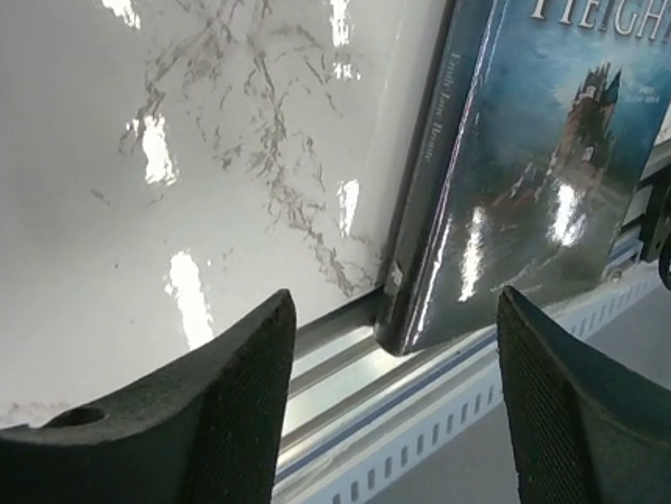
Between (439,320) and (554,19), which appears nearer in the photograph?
(554,19)

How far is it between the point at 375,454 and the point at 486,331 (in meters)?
0.084

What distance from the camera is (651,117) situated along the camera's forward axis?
271mm

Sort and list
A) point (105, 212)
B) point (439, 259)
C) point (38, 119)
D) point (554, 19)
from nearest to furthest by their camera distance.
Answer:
1. point (38, 119)
2. point (105, 212)
3. point (554, 19)
4. point (439, 259)

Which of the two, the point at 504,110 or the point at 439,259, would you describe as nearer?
the point at 504,110

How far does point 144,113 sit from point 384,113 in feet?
0.266

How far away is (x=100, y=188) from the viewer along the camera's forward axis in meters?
0.163

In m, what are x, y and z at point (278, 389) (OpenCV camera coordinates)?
(-0.011, 0.028, 0.130)

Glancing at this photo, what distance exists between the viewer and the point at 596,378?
0.086m

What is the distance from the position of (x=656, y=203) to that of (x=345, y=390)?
235 millimetres

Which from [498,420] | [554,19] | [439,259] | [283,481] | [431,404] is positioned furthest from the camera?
[498,420]

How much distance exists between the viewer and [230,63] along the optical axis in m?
0.165

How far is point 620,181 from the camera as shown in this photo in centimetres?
28.3

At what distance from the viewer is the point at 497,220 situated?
23.7cm

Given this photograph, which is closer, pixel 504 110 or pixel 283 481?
pixel 504 110

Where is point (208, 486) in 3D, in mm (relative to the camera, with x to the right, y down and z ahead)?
(-17, 31, 85)

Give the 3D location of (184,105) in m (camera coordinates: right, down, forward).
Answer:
(-0.039, -0.039, 0.164)

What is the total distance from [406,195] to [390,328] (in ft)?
0.176

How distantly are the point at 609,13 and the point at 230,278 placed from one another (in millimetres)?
167

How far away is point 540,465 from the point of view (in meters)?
0.098

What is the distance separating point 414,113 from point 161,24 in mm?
95

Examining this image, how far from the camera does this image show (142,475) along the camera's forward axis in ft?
0.212

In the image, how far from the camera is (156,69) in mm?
155
